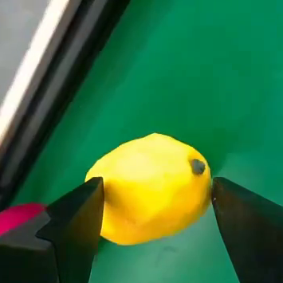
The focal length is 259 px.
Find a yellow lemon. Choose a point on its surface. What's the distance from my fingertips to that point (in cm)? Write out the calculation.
Where the fingertips would meet: at (162, 190), depth: about 11.0 cm
Yellow lemon: at (152, 187), depth: about 10.3 cm
Ahead = object depth - fingertip depth = 10.3 - 11.0 = -0.7 cm
Right of the fingertips: about -0.4 cm
Down from the fingertips: about -0.2 cm
Total distance = sqrt(ahead^2 + right^2 + down^2) = sqrt((-0.7)^2 + (-0.4)^2 + (-0.2)^2) = 0.8 cm
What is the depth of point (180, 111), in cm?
13.5
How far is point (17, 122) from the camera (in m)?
0.162
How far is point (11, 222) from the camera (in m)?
0.139
